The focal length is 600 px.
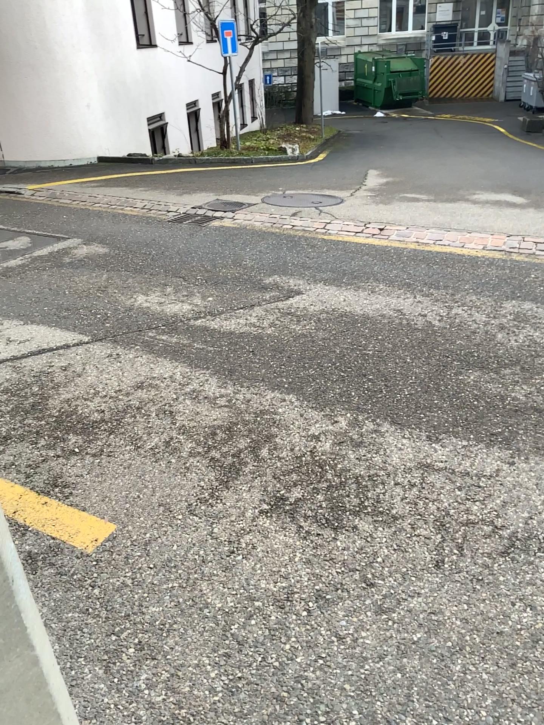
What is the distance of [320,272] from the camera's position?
4.77 metres

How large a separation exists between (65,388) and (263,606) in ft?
5.85

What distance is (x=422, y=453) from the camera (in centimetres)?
264

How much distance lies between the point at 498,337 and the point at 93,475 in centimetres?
250

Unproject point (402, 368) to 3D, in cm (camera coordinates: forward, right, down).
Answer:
(334, 73, 8)

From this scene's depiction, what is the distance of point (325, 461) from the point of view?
2.60 metres

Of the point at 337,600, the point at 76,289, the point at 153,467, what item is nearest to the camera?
the point at 337,600

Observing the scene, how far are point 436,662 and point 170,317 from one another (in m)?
2.81

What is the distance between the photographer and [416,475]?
2.50m

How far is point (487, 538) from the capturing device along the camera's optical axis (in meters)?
2.17

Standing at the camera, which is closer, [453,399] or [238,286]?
[453,399]

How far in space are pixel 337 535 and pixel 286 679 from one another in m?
0.60

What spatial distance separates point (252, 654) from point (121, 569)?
565 millimetres

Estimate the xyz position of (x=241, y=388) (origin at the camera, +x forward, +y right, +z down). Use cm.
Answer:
(317, -16, 18)

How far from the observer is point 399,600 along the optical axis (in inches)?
76.2

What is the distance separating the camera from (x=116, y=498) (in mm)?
2402

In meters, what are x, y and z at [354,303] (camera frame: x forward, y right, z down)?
(4.20, 0.58, -0.36)

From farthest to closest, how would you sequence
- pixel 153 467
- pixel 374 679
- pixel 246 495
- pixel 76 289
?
pixel 76 289
pixel 153 467
pixel 246 495
pixel 374 679

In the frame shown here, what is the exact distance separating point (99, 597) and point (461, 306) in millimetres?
3070

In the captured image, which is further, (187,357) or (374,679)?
(187,357)

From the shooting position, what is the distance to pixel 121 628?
1.85 meters

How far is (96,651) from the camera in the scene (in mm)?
1774

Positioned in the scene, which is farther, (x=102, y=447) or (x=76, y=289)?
(x=76, y=289)
